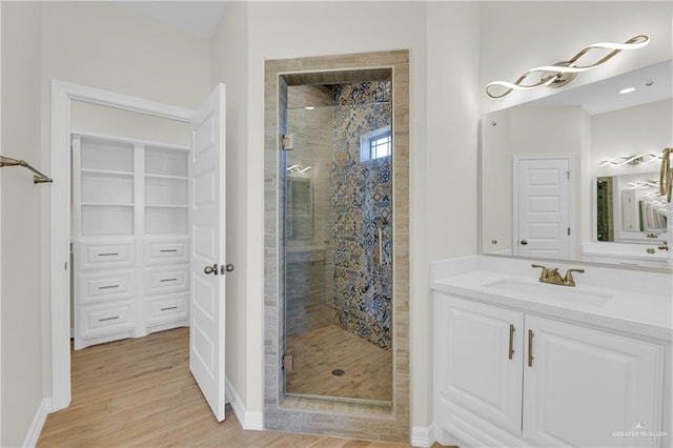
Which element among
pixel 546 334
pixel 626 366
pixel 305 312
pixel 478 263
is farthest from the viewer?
pixel 305 312

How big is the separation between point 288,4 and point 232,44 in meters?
0.54

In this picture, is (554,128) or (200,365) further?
(200,365)

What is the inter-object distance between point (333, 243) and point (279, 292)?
0.87 metres

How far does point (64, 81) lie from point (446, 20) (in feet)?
8.12

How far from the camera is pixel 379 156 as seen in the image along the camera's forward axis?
231 cm

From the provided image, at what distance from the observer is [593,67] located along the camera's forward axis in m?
1.58

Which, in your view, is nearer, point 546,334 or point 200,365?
point 546,334

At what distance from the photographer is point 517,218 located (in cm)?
188

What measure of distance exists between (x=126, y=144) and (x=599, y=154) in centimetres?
411

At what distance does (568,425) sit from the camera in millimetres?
1232

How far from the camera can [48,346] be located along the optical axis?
1953mm

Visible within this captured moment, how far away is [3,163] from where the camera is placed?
4.10ft

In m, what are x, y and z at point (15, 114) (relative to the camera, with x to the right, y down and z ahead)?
(-1.61, -0.55, 1.52)

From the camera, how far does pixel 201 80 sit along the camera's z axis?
261 centimetres

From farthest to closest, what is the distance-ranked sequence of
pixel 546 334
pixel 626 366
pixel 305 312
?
pixel 305 312, pixel 546 334, pixel 626 366

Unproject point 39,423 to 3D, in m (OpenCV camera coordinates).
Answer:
(-1.77, 1.18, 1.80)

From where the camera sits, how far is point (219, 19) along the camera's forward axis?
240 centimetres

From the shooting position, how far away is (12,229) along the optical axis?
1476 mm

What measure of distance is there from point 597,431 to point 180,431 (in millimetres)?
2075

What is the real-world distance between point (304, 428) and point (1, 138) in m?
2.12

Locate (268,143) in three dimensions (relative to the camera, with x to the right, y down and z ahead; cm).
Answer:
(-41, -48, 181)

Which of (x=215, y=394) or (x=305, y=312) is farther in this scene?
(x=305, y=312)
